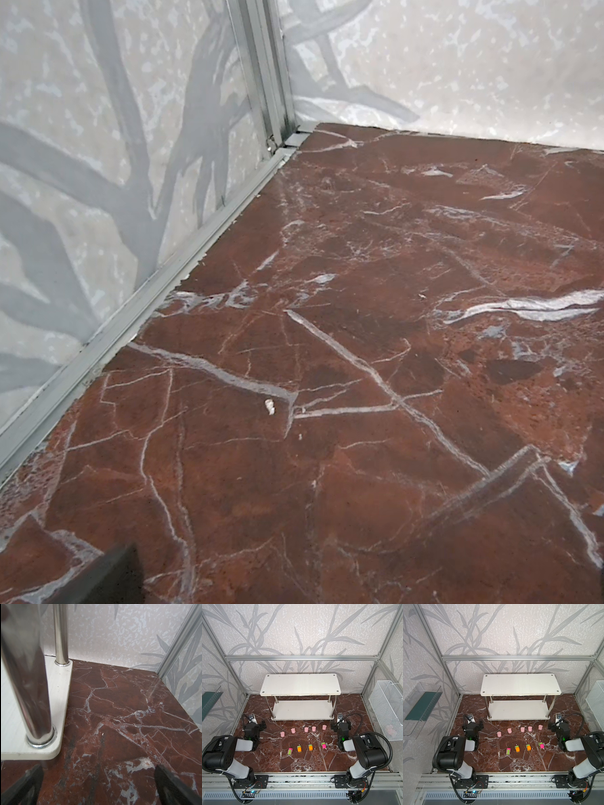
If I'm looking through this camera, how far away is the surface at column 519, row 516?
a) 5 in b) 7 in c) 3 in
b
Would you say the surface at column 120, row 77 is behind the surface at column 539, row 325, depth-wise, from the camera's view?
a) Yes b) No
a
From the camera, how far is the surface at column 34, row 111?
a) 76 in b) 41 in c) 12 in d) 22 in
c
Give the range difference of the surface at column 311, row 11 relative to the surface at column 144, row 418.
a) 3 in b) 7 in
b
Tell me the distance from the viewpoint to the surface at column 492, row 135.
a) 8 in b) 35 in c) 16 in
c
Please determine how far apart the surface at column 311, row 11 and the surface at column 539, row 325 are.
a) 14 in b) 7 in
a
